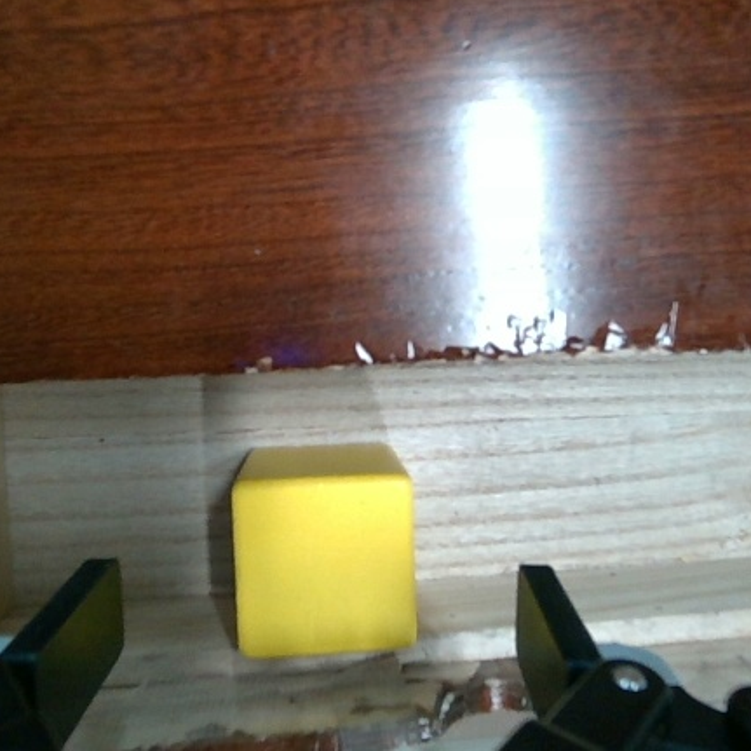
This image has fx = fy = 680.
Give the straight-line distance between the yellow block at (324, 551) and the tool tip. 0.020 metres
